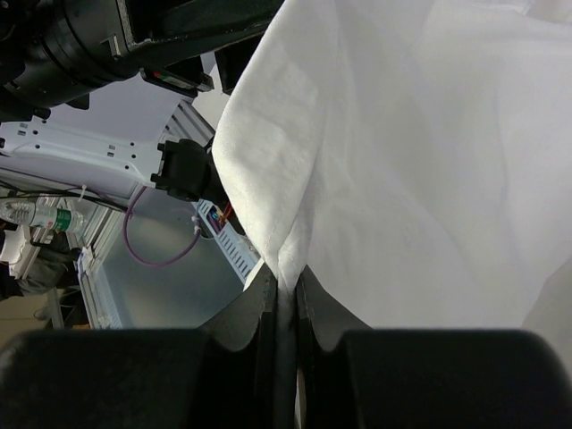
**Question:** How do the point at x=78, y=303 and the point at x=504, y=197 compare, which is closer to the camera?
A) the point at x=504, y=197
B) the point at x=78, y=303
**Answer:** A) the point at x=504, y=197

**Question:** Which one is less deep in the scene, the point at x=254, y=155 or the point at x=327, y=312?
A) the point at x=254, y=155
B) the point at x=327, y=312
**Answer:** B) the point at x=327, y=312

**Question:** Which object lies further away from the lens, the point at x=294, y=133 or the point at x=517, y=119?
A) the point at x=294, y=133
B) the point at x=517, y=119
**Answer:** B) the point at x=517, y=119

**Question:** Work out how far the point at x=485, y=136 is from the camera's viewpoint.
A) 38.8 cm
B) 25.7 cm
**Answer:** A) 38.8 cm

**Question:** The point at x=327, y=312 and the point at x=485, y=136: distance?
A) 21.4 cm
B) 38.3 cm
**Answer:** B) 38.3 cm

